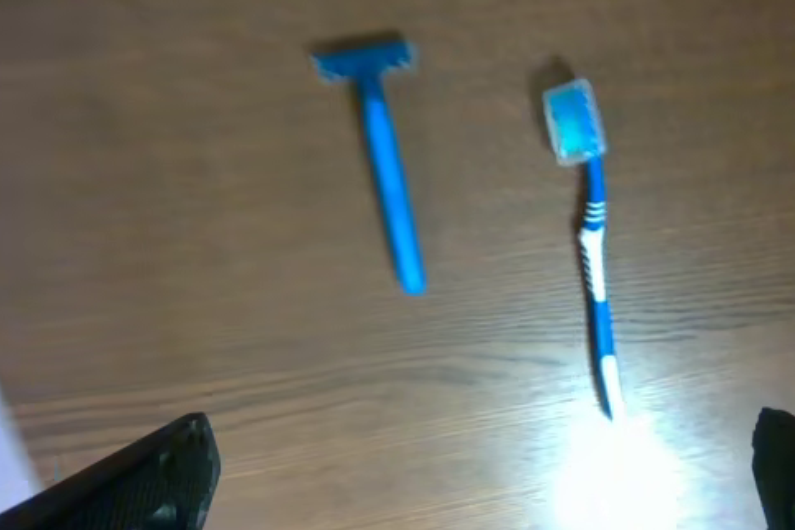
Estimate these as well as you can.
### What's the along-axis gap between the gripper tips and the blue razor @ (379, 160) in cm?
16.1

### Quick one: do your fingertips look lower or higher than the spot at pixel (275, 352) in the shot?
Lower

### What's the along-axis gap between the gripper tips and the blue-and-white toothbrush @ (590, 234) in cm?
17.4

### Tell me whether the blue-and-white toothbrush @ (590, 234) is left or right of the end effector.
right

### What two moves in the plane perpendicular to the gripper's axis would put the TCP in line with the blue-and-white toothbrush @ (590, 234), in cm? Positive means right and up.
(5.8, -3.3)

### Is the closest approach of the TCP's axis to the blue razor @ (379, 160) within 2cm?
No

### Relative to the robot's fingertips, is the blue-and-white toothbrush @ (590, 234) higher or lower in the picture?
Higher

